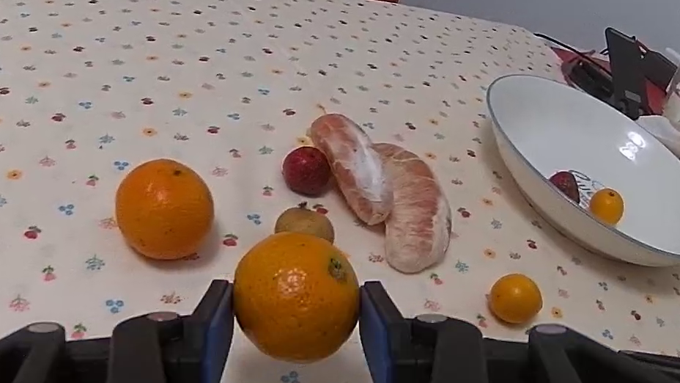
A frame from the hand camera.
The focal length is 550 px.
Putting the red fruit near (x=306, y=172) and the orange near (x=164, y=208) in a lunchbox without changing their sideways order in the image, on which side does the orange near (x=164, y=208) end up: left or right? Left.
If this image were projected onto a thin screen and watched from behind the screen, would the orange near (x=164, y=208) appear to the right or left of the red fruit near (x=306, y=172)? Right.
Which way should the white plate near (x=547, y=126) slide to get farther from the centre of the photo, right or left? Right.
Within the frame, could more equal-width items be lined up side by side to the right of the white plate near (x=547, y=126) than to its left? No.
